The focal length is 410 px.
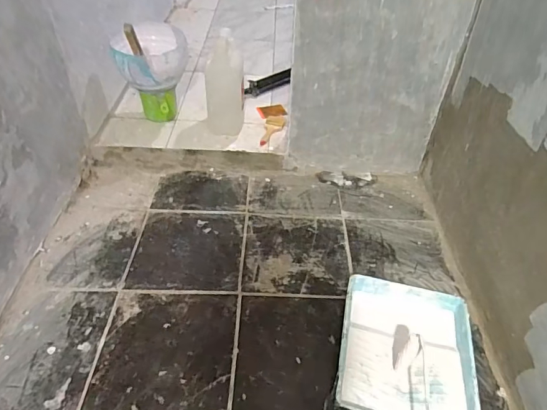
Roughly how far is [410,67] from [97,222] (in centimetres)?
103.8

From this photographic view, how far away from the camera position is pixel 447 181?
1224 mm

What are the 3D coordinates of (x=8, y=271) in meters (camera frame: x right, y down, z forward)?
(-0.642, 0.162, 1.011)

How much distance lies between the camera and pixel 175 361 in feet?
3.001

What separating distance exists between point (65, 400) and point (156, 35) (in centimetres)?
117.1

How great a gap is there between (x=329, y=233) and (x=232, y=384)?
525mm

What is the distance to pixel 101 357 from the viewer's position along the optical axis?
0.925 m

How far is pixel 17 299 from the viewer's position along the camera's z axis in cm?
102.6

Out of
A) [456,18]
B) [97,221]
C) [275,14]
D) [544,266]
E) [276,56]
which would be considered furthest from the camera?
[275,14]

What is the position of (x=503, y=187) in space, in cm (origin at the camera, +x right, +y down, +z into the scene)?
(53.5, -4.1, 92.8)

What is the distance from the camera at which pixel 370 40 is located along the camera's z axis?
1140mm

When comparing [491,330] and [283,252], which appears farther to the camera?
[283,252]

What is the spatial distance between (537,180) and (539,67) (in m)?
0.229

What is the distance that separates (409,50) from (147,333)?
1.032m

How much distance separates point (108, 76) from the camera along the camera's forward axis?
1.506 m

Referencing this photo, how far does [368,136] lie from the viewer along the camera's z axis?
1.352 m

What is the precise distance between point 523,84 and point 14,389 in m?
1.260

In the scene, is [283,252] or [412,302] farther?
[283,252]

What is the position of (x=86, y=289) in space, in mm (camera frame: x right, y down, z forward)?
(-480, 218, 1063)

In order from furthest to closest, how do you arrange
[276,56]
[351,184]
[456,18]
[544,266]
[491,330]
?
[276,56]
[351,184]
[456,18]
[491,330]
[544,266]

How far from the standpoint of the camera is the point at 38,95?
110.6 centimetres

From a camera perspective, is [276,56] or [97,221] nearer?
[97,221]

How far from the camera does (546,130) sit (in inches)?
30.90
